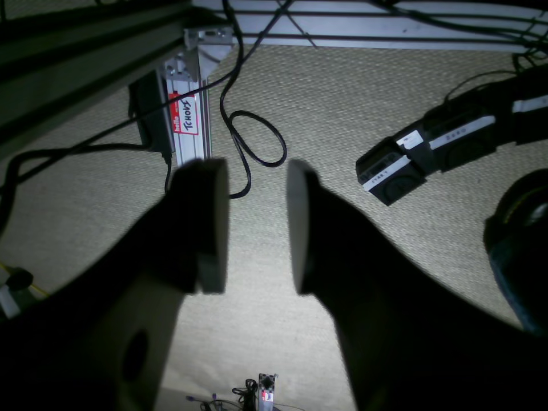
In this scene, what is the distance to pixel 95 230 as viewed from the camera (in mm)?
884

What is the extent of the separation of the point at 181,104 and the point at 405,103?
430 mm

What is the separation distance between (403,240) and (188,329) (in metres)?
0.826

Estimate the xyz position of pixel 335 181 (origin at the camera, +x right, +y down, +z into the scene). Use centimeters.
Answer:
(14.0, -5.5, 73.4)

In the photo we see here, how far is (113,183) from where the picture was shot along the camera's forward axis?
0.786 metres

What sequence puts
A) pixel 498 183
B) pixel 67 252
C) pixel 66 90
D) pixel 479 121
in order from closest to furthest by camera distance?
pixel 66 90 < pixel 479 121 < pixel 498 183 < pixel 67 252

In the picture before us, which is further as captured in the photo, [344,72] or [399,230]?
[399,230]

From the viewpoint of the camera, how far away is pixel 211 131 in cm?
68.8

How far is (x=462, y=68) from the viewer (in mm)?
579

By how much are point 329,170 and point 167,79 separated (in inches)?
15.27

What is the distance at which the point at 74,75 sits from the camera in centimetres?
23.3

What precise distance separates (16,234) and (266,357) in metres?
0.965

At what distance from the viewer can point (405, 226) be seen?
2.596 ft

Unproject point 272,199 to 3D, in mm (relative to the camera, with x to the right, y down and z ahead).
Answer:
(-5, -15, 788)

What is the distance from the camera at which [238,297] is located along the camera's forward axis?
1.028 meters

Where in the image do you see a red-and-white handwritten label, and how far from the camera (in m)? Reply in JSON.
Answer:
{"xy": [186, 117], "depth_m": 0.595}

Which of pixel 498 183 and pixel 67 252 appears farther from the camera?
pixel 67 252

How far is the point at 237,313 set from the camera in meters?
1.078
